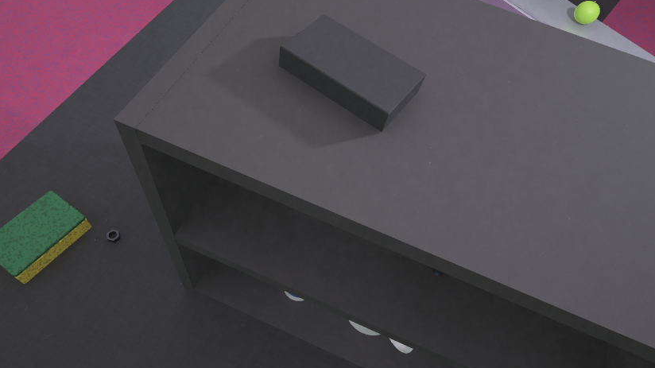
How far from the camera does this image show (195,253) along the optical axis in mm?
508

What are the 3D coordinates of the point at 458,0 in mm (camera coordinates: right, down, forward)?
(127, -179, 415)

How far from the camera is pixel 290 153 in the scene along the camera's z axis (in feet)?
0.944

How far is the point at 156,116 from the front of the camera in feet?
0.944

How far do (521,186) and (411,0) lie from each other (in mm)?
211

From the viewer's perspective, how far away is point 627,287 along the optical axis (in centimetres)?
27.2

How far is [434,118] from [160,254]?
44.4cm

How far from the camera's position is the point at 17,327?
51.8 centimetres

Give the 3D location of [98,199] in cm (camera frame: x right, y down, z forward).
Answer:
(-34.2, 2.4, 62.5)

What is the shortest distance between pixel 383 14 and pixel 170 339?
18.12 inches

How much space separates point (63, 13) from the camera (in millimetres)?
1867

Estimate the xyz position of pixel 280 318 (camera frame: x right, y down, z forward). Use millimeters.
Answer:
(-62, 178, 558)

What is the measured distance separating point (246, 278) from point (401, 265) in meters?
0.237

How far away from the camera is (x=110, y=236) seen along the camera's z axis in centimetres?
59.6

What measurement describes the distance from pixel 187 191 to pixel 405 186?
8.81 inches

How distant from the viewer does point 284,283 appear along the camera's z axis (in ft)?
1.350

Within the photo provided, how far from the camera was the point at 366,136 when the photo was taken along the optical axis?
306 millimetres

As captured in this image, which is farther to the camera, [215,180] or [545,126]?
[215,180]

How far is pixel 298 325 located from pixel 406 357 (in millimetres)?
147

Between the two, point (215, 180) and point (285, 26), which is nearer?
point (285, 26)
